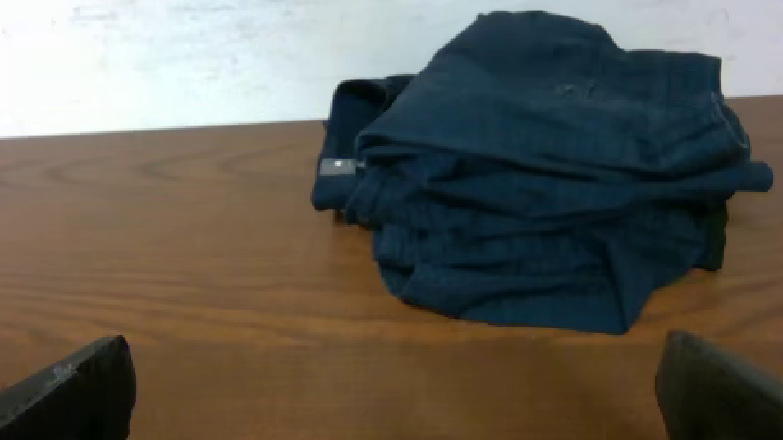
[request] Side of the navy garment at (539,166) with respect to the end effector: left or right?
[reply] right
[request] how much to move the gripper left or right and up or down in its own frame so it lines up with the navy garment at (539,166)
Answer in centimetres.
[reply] 9.3 right, 6.0 down
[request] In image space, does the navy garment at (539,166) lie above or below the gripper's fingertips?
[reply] above
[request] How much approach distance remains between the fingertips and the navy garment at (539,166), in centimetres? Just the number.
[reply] 24.3
